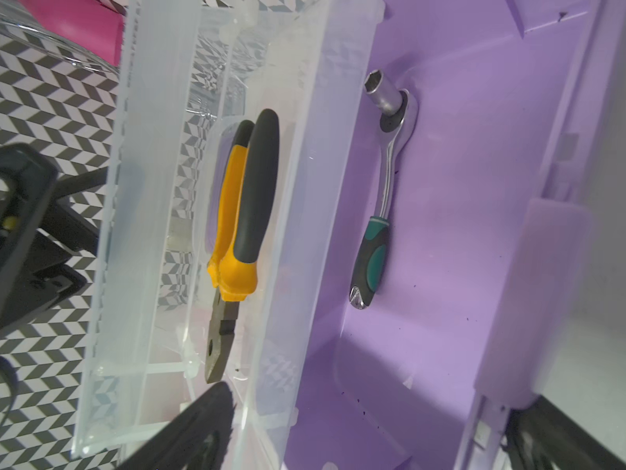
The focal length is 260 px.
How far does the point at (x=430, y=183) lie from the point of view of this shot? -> Approx. 6.8 in
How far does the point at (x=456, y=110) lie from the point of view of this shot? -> Approx. 6.5 in
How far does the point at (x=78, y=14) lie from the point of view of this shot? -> Approx. 18.3 in
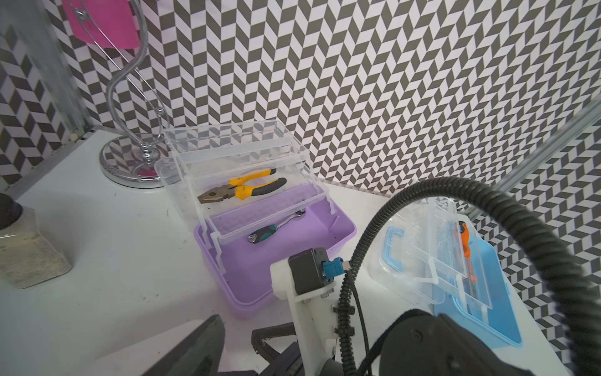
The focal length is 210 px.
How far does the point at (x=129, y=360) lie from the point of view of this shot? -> Approx. 10.4 in
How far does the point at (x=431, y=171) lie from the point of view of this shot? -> Approx. 27.7 in
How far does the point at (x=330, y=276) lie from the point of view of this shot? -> Approx. 6.9 in
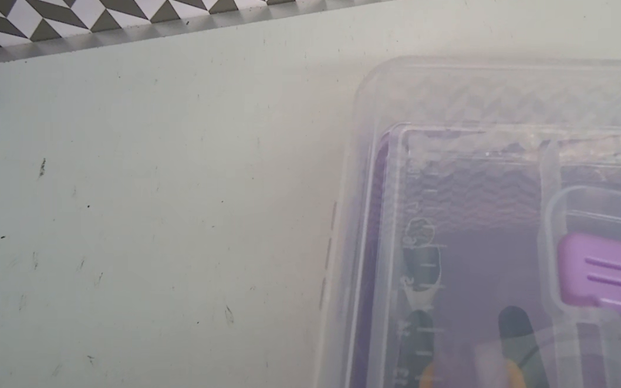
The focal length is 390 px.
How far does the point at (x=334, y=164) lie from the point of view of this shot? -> Approx. 10.6 in
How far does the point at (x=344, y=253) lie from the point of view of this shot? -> Approx. 9.5 in
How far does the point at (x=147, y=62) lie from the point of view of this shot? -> Approx. 13.8 in
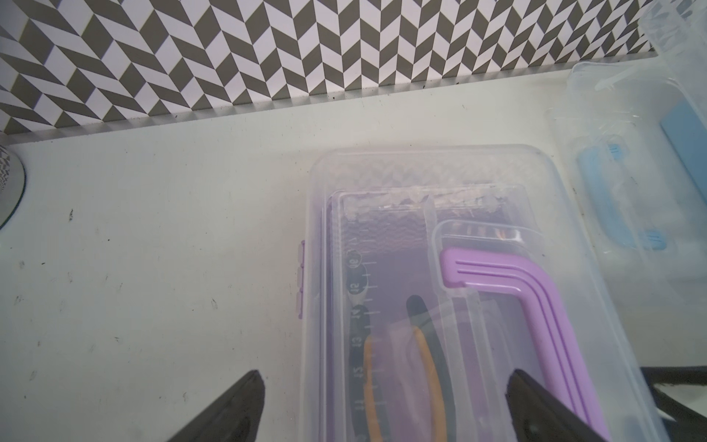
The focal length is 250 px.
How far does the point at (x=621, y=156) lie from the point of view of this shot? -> Approx. 12.8 in
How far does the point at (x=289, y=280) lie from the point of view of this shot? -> Approx. 9.4 in
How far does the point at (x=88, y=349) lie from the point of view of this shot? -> Approx. 8.1 in
